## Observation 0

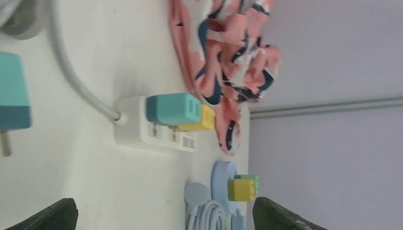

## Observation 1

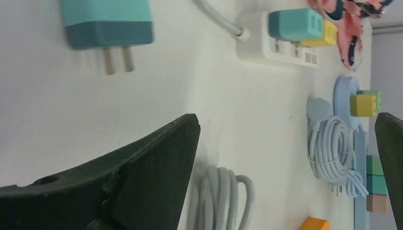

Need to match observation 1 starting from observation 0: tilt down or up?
Down
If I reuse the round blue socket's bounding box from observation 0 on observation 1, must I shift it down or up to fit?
Up
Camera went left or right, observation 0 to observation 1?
Left
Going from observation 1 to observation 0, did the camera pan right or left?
Right
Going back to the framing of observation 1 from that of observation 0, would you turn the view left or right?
Left
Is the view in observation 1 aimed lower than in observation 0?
Yes
